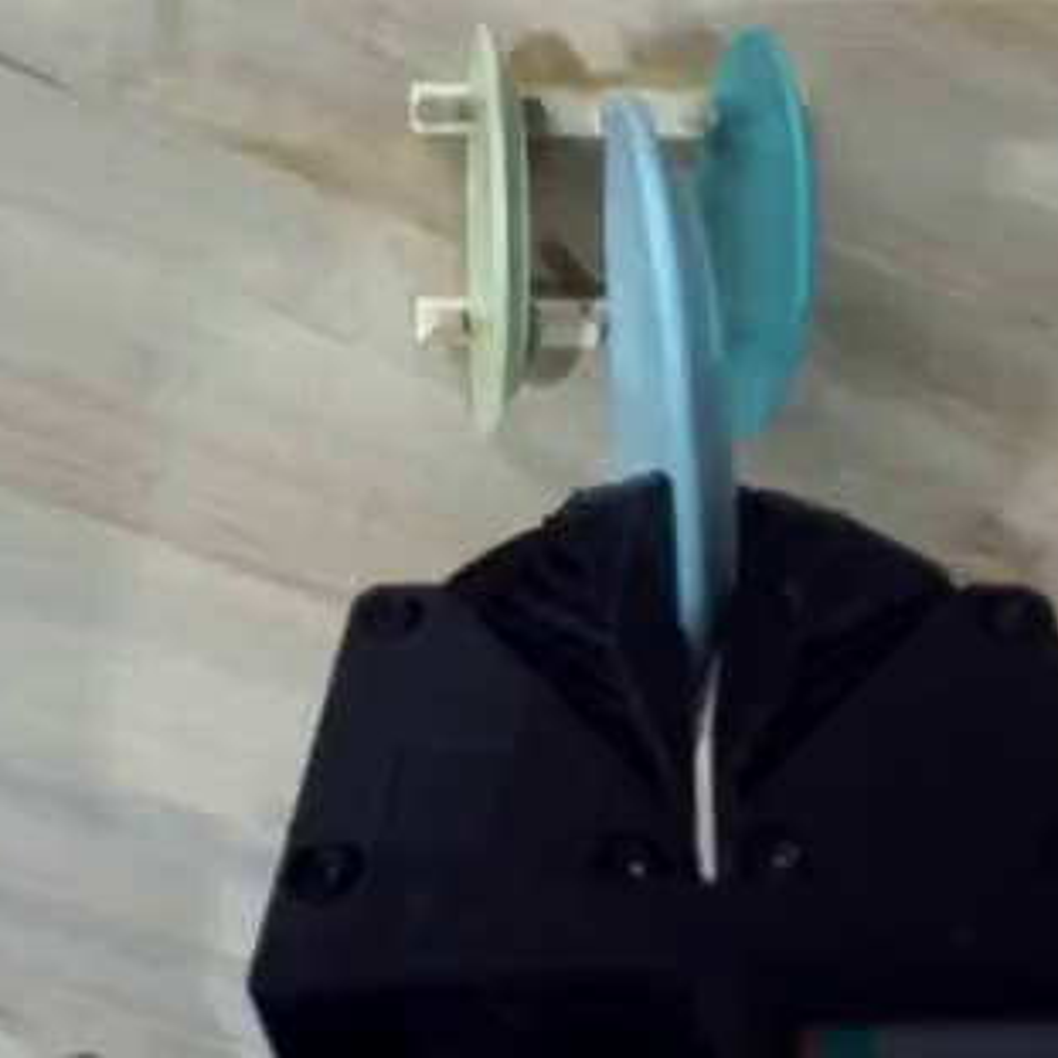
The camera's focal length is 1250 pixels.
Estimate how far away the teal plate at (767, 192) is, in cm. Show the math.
Real span ≈ 10.7 cm
Edges: (741, 32), (777, 412)
Apparent span = √((777 − 741)² + (412 − 32)²) = 382 px
Distance from the camera = focal length × real span / apparent span = 1250 × 10.7 / 382 = 35.0 cm
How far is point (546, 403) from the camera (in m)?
0.429
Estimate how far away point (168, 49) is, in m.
0.395
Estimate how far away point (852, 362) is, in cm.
43.3
